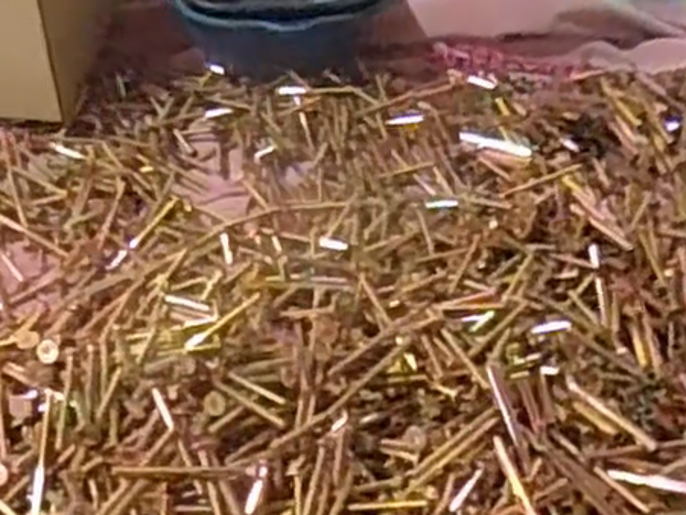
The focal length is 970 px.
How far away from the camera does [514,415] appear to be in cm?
53.3

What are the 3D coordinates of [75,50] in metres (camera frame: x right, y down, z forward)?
(-0.220, -0.170, 0.787)

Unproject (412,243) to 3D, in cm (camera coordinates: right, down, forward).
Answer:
(4.9, -1.0, 68.6)

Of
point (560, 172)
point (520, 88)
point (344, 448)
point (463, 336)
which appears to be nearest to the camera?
point (344, 448)

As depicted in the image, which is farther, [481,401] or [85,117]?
[85,117]

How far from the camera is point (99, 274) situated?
0.684 meters

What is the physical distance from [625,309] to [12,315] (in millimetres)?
406

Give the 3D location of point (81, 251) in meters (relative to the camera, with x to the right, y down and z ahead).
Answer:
(-0.189, -0.004, 0.695)

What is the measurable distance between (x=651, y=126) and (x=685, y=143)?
30 millimetres

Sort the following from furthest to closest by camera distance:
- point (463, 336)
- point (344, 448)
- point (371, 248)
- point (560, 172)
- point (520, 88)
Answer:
point (520, 88)
point (560, 172)
point (371, 248)
point (463, 336)
point (344, 448)

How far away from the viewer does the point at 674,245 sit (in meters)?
0.695

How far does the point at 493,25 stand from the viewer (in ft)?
3.013

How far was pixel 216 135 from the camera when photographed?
2.706 ft

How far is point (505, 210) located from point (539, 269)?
0.064 metres

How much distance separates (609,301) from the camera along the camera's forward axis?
64.6 centimetres

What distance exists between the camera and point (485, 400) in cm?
54.1

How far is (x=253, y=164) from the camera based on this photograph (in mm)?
784

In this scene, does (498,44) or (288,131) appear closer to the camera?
(288,131)

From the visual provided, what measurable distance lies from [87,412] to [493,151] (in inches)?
16.46

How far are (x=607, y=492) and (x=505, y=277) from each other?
0.585 feet

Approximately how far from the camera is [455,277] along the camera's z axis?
65.1 cm

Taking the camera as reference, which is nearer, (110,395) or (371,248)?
(110,395)

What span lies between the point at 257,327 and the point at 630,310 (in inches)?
10.12
